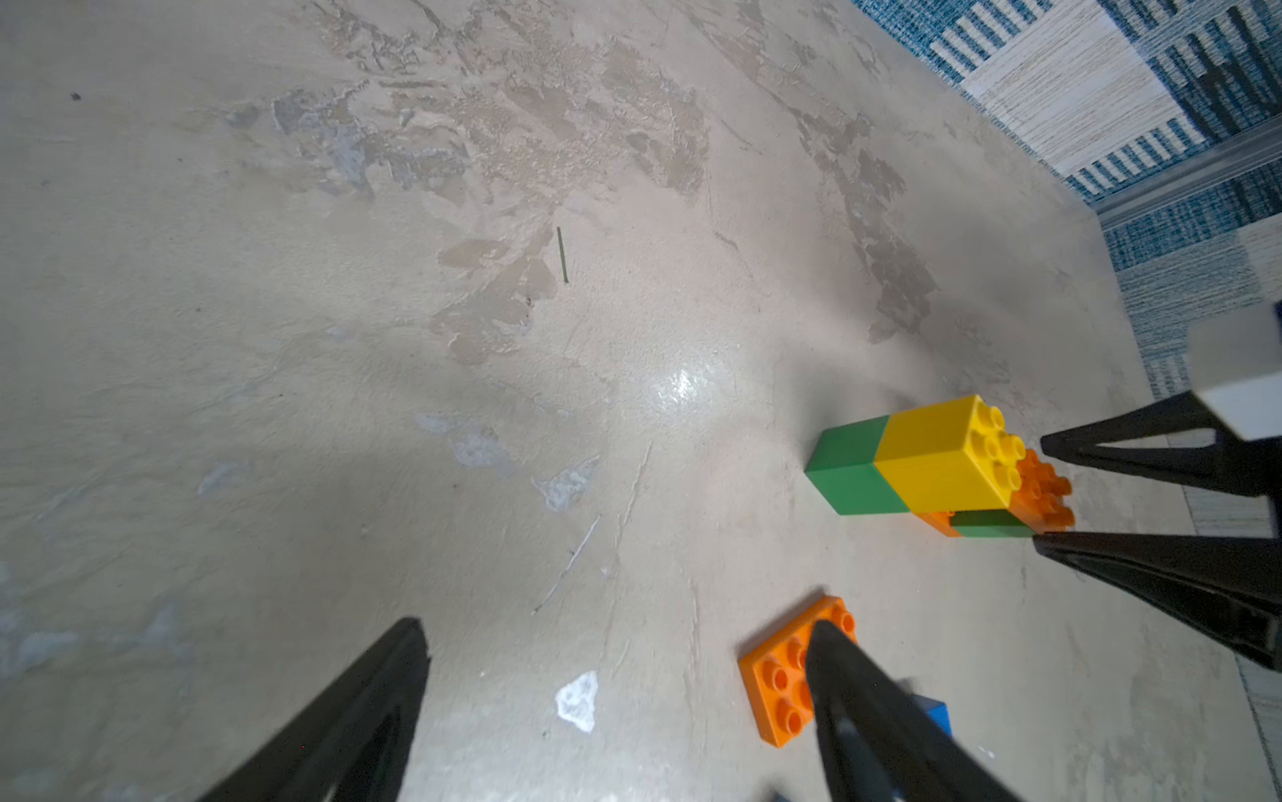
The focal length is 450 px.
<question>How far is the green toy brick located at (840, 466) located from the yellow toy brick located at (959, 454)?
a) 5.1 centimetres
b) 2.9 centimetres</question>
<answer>a</answer>
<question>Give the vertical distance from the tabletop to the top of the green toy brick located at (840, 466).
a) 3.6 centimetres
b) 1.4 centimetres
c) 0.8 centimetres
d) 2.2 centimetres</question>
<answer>a</answer>
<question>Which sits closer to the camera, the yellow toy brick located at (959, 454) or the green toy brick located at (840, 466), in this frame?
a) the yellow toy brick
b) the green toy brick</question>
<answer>a</answer>
